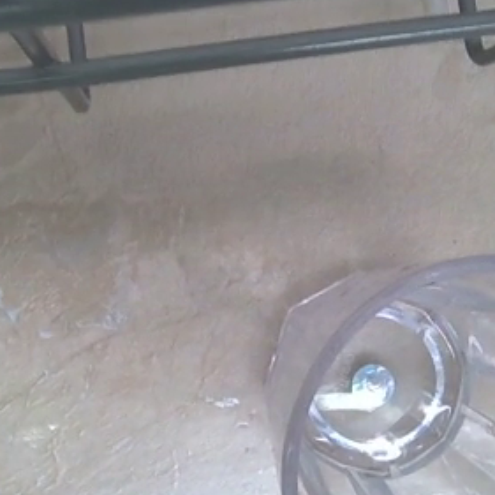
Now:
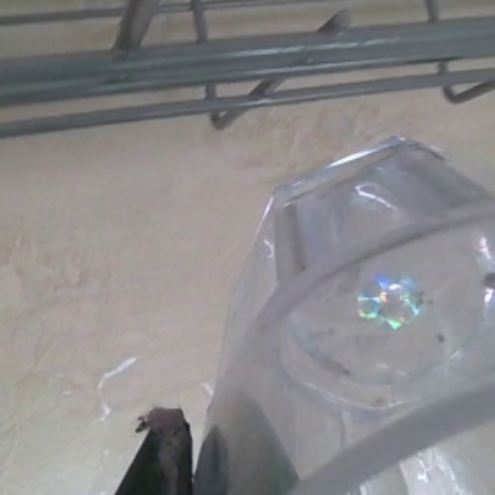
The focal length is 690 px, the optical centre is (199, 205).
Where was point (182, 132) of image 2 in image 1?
[406, 71]
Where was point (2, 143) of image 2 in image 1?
[161, 84]
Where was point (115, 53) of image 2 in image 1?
out of view
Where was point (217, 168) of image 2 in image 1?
[455, 121]
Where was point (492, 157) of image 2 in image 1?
out of view
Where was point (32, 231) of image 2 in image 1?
[200, 205]
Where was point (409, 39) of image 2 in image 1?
out of view
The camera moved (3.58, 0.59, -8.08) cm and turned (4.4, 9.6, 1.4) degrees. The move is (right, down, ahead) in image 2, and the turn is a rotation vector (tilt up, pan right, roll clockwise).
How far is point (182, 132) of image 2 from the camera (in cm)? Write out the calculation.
In image 1: (406, 71)
Lens distortion: small
Without the rotation = (406, 71) rotated by (-4.4, -9.6, -1.4) degrees = (281, 126)
Parallax in x = 281 - 182 = 99 px
Pixels from centre = 281 - 199 = 82 px
Depth = (focal length · move right - pixels from centre · move ahead) / parallax = (690 · 3.58 - 82 · (-8.08)) / 99 = (2470.2 - (-662.56)) / 99 = 3132.76 / 99 = 31.6 cm
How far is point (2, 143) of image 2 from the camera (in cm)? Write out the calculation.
In image 1: (161, 84)
Lens distortion: small
Without the rotation = (161, 84) rotated by (-4.4, -9.6, -1.4) degrees = (41, 138)
Parallax in x = 41 - 2 = 39 px
Pixels from centre = 41 - 199 = -158 px
Depth = (focal length · move right - pixels from centre · move ahead) / parallax = (690 · 3.58 - (-158) · (-8.08)) / 39 = (2470.2 - 1276.64) / 39 = 1193.56 / 39 = 30.6 cm
